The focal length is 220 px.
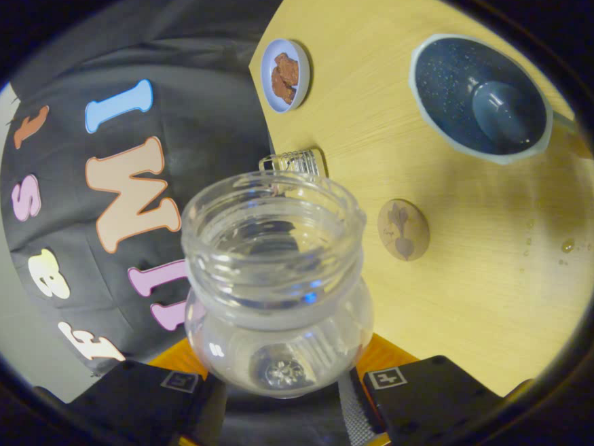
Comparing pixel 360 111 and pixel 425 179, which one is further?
pixel 360 111

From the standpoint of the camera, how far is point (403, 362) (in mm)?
75

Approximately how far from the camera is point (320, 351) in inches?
3.01

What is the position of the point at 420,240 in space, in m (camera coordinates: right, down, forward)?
(0.145, 0.022, 0.232)

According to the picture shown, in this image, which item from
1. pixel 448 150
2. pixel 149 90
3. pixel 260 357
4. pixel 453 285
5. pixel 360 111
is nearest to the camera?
pixel 260 357

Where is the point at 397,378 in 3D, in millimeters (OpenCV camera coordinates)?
(40, 68, 58)

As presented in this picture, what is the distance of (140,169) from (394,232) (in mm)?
714

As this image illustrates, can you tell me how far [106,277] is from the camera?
548 millimetres

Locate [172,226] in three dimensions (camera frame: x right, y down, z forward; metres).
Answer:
(-0.395, 0.010, 0.628)

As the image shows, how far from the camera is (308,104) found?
13.52 inches

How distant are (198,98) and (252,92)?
0.600 feet

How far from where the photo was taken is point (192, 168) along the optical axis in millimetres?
626

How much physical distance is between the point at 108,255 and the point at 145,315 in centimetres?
29.1

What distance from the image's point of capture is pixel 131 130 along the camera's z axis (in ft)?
1.709

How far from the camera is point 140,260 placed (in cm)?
59.7

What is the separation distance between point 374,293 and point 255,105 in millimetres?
714

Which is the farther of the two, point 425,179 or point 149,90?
point 149,90

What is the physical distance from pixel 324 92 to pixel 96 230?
790 mm

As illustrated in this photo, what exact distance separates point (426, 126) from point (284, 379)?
0.825 feet

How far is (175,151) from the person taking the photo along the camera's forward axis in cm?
59.6

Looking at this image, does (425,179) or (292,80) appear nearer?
(425,179)

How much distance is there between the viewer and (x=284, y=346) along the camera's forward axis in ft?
0.250

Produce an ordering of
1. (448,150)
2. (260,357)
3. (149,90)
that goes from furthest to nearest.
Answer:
(149,90) → (448,150) → (260,357)
